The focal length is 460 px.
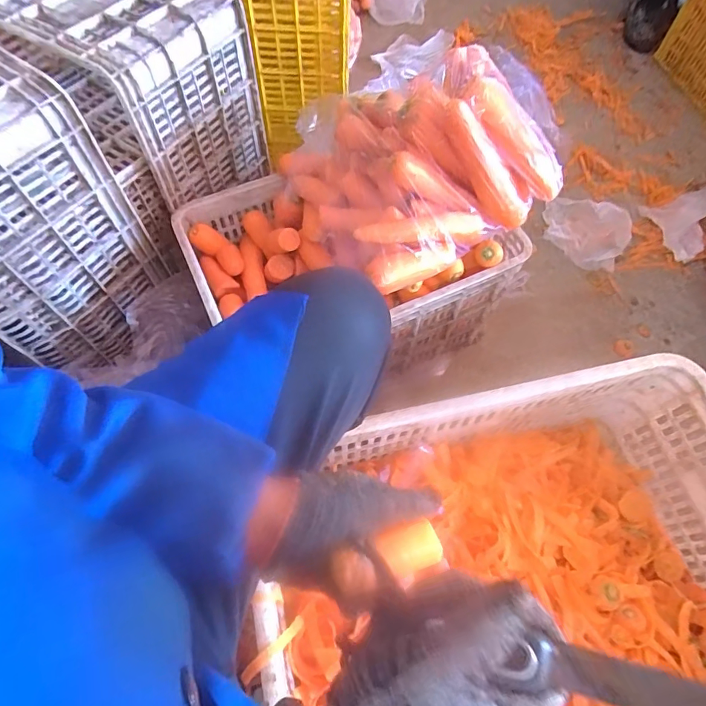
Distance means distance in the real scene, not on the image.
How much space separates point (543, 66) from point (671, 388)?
49.13 inches

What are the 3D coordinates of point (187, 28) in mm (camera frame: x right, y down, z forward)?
(-239, -467, 659)

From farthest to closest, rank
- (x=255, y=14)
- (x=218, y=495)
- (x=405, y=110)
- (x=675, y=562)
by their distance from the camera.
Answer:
(x=255, y=14)
(x=675, y=562)
(x=405, y=110)
(x=218, y=495)

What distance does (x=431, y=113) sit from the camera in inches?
23.58

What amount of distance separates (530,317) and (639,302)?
268 mm

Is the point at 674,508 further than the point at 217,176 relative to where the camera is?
No

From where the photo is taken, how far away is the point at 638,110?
129.2cm

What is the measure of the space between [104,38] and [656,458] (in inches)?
39.75

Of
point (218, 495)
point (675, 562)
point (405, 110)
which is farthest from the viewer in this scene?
point (675, 562)

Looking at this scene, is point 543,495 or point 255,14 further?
point 255,14

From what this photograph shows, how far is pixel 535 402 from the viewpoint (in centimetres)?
61.3

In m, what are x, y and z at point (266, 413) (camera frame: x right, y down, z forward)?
(-0.072, 0.051, 0.382)

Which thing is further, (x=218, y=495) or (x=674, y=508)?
(x=674, y=508)

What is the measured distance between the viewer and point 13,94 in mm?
556

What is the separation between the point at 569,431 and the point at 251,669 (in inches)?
24.25

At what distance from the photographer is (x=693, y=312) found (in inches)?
41.07

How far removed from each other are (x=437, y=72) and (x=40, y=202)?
1.844 feet

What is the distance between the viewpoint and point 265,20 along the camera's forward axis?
824 mm

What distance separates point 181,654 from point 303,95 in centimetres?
100.3

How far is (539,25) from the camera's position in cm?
145.9

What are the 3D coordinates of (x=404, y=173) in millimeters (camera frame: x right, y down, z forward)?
(70, -245, 624)

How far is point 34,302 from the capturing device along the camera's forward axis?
67.7 centimetres

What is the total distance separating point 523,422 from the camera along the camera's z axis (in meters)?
0.702
